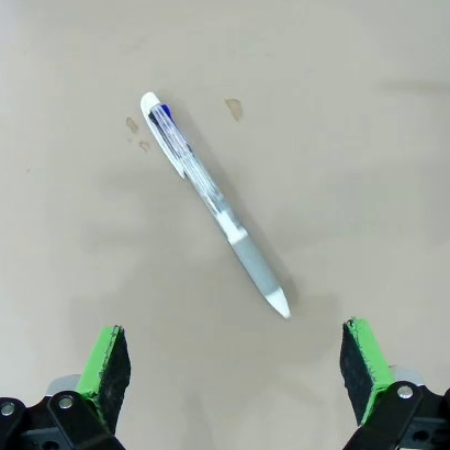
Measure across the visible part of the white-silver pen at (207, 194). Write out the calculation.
Real size ≈ 14.0 cm
Edge pixels: (144, 96), (286, 317)
Apparent size = √((286 − 144)² + (317 − 96)²) = 263 px
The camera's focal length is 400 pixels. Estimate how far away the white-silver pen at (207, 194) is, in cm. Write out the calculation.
Depth = focal length × real size ÷ apparent size = 400 × 14.0 ÷ 263 = 21.3 cm
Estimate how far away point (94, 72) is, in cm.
20.8
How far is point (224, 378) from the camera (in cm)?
21.7
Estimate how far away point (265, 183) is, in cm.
20.7
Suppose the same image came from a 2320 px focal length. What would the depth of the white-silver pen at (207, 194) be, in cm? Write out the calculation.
Depth = focal length × real size ÷ apparent size = 2320 × 14.0 ÷ 263 = 123.5 cm
